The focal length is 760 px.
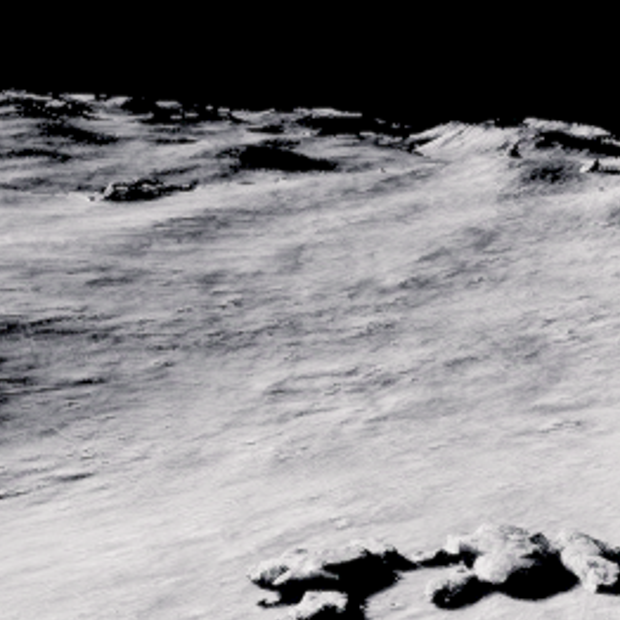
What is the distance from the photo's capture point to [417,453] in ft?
78.7

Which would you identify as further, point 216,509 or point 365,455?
point 365,455

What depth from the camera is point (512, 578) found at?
12.9m

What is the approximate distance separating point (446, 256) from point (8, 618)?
55090 millimetres

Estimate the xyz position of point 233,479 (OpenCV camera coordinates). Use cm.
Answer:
(-220, 499, 2302)

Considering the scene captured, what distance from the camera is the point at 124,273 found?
5892 centimetres

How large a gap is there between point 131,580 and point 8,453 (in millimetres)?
11951

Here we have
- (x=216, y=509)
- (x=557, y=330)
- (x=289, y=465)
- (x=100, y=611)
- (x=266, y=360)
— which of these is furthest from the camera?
(x=557, y=330)

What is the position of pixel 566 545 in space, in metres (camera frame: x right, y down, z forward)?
(4.91, 4.46, 14.33)

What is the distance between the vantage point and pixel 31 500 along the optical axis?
22287 millimetres

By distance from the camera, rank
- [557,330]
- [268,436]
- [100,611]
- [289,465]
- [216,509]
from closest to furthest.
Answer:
[100,611]
[216,509]
[289,465]
[268,436]
[557,330]

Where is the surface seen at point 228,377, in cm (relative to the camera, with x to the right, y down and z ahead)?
(-367, 309, 3573)

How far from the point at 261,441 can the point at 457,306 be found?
2635 cm

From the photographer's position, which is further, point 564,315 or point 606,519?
point 564,315

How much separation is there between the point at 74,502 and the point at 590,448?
595 inches

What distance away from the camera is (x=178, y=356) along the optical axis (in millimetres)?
38556

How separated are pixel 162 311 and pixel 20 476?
24.1 m

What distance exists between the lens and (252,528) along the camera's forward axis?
18312 millimetres

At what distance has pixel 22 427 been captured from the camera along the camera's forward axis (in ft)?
93.0

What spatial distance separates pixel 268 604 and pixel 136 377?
2262 cm

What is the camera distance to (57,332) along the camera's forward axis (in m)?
41.0

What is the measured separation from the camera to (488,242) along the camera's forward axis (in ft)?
234
